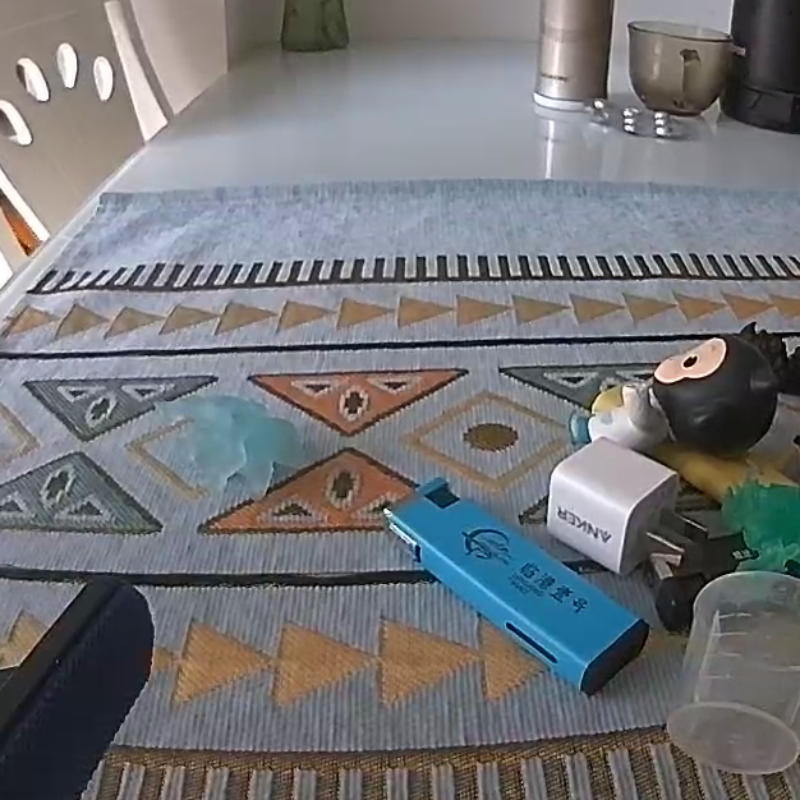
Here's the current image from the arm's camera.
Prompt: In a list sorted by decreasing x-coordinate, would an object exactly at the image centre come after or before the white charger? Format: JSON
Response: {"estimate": "after"}

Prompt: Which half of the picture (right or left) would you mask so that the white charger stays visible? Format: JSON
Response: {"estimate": "left"}

